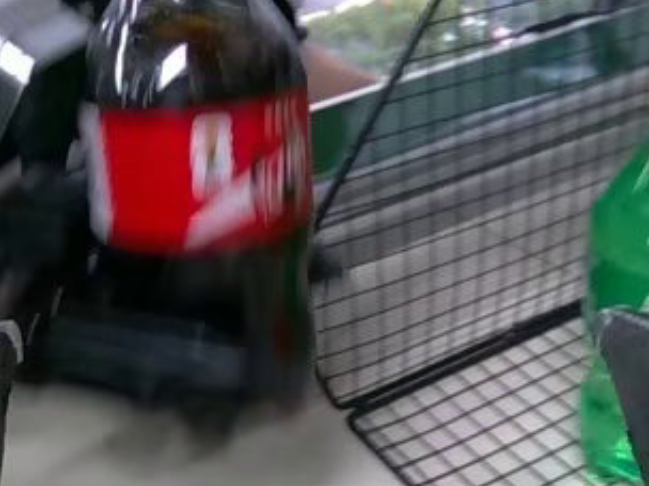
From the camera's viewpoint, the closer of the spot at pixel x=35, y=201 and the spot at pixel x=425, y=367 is the spot at pixel x=35, y=201.
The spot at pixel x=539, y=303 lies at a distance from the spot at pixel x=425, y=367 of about 7.3 cm.
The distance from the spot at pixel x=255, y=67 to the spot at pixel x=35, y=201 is 7.4 cm.
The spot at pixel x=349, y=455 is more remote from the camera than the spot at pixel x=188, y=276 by 10.9 cm.
